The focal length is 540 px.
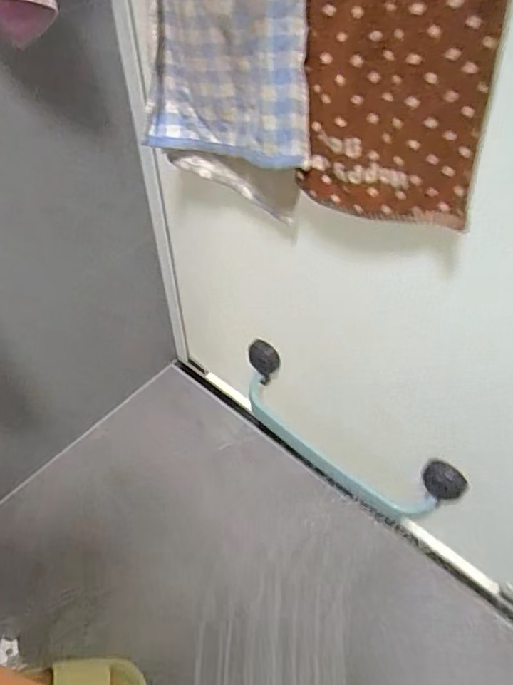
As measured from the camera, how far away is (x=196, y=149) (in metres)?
0.692

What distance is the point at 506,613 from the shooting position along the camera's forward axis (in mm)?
900

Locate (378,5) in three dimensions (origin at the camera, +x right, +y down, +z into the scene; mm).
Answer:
(101, -277, 428)

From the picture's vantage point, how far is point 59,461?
109.6 centimetres

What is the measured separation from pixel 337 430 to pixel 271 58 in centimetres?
65.8

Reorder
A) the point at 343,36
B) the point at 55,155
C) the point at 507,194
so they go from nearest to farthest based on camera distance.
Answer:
the point at 343,36, the point at 507,194, the point at 55,155

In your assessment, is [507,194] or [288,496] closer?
[507,194]

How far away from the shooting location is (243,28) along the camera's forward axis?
1.732ft

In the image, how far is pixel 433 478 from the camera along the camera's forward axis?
0.803m

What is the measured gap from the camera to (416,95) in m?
0.457

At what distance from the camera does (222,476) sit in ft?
3.558

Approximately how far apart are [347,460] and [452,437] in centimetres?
19.3

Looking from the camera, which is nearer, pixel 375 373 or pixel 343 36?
pixel 343 36

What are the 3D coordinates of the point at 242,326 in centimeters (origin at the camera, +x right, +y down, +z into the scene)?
(-2.9, -3.4, 108.2)

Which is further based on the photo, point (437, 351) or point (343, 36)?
point (437, 351)

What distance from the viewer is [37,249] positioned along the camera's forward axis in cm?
90.0

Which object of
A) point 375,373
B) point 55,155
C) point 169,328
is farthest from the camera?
point 169,328

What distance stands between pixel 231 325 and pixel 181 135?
0.482m

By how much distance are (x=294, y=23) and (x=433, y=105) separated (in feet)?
0.486

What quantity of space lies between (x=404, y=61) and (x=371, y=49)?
3.4cm

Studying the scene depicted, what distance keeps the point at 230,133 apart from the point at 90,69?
0.979ft

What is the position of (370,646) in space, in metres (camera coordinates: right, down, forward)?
(0.180, 0.481, 0.889)

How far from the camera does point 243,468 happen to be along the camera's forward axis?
1093mm
